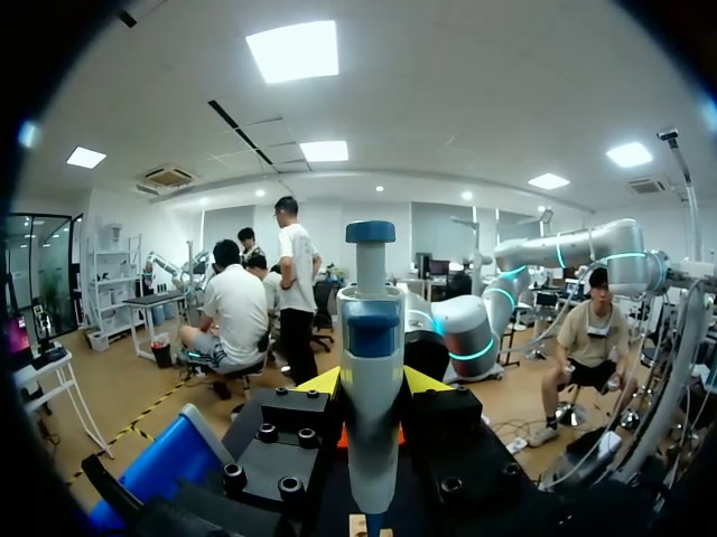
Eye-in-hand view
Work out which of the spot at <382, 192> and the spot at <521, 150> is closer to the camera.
the spot at <521, 150>
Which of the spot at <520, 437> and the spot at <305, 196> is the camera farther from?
the spot at <305, 196>
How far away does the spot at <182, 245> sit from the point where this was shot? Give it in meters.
4.45 m
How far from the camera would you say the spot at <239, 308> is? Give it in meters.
1.32 m
